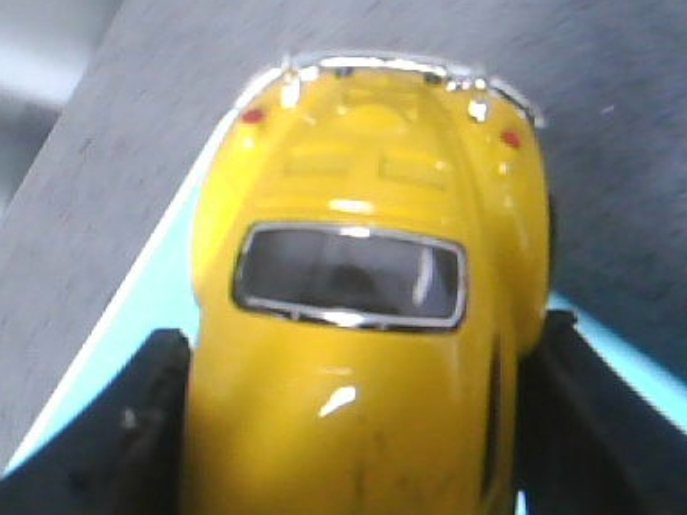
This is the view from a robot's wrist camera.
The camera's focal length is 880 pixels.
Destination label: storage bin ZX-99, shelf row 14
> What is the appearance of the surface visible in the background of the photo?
The background surface is dark grey and slightly mottled.
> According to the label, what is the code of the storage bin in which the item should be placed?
ZX-99
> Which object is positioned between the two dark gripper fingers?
A toy car
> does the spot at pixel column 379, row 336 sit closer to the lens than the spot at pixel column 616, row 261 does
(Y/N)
Y
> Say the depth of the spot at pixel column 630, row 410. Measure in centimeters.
The depth is 9.4 centimeters.
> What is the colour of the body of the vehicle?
Yellow
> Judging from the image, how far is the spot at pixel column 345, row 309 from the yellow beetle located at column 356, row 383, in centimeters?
Straight line: 0.8 centimeters.
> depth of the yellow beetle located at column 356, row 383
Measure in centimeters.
Looks like 9.3 centimeters.
